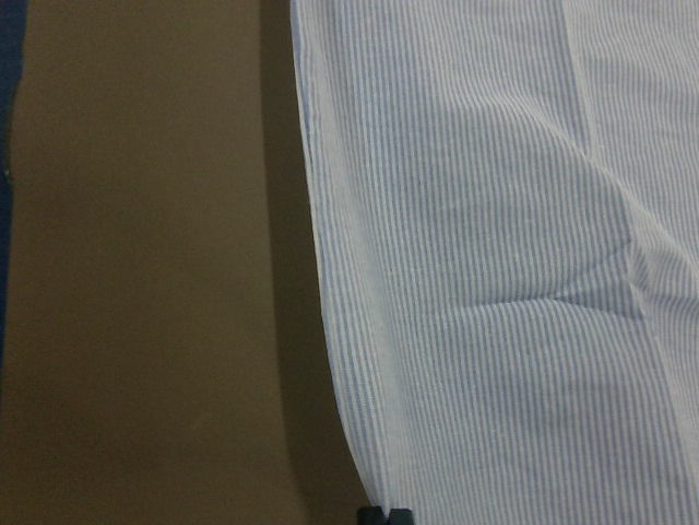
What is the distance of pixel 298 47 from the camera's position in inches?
7.98

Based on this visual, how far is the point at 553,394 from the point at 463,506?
0.179ft

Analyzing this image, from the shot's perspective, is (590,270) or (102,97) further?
(590,270)

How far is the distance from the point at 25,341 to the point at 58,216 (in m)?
0.044

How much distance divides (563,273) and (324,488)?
0.413 ft

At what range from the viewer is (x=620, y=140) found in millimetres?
230

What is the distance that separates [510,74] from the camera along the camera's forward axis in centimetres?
22.6

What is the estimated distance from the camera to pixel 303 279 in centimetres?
19.2

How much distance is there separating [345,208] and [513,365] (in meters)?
0.089

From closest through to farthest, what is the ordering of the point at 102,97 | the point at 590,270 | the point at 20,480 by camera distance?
the point at 20,480 < the point at 102,97 < the point at 590,270

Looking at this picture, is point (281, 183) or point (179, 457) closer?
point (179, 457)

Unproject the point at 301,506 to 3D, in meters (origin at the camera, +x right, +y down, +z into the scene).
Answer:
(-0.017, 0.084, 0.177)

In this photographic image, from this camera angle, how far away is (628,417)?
0.638ft

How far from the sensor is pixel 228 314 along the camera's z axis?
7.25 inches

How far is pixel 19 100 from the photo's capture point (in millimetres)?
184

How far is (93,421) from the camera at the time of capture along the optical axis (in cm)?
17.0

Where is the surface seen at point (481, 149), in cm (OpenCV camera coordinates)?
(5.5, -4.8, 21.2)

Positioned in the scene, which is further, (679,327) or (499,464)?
(679,327)

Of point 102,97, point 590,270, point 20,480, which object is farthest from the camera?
point 590,270

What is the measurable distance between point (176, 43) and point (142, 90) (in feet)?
0.079

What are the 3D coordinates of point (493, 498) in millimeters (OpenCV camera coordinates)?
(54, 87, 190)

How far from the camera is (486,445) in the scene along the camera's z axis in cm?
19.4

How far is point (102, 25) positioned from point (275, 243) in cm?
10.8
